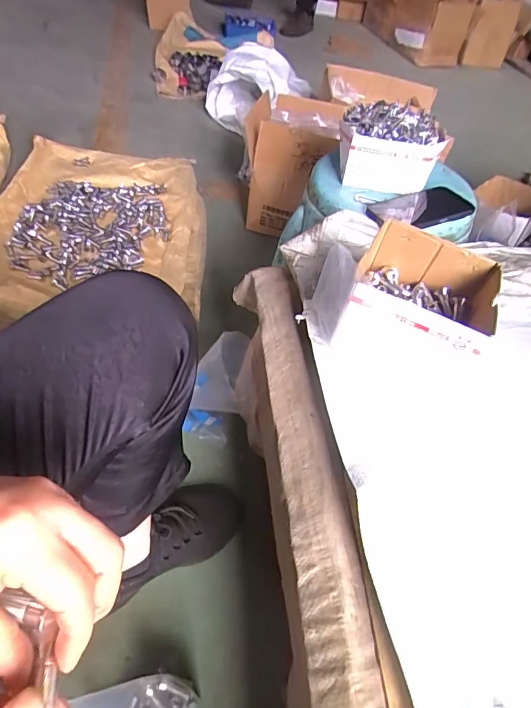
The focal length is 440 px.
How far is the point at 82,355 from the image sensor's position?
346mm

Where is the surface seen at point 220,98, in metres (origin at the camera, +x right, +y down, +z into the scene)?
(-0.164, -0.935, 1.617)

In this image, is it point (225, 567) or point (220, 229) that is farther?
point (220, 229)

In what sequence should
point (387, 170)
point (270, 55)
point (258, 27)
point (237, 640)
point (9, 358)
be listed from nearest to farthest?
point (9, 358) → point (237, 640) → point (387, 170) → point (270, 55) → point (258, 27)

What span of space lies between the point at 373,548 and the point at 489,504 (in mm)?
106

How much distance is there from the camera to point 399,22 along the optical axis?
6.707 ft

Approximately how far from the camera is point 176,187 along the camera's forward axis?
1283 millimetres

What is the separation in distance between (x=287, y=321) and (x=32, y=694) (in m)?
0.406

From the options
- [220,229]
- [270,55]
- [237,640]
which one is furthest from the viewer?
[270,55]

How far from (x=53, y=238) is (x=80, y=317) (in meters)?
0.847

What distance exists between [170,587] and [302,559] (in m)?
0.316

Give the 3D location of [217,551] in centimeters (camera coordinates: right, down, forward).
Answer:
(-6.8, 28.0, 62.8)

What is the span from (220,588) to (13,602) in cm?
45.5

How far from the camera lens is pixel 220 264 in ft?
3.677

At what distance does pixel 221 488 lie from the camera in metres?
0.684

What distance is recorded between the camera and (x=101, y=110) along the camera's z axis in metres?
1.535

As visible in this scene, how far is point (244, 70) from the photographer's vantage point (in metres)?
1.483

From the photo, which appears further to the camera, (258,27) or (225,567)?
(258,27)

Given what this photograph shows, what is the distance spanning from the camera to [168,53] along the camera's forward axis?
2.024m

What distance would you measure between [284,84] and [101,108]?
639mm

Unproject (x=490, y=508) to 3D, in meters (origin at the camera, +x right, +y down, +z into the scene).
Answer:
(0.183, 0.125, 0.360)

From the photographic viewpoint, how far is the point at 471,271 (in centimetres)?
47.6

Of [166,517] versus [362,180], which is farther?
[362,180]
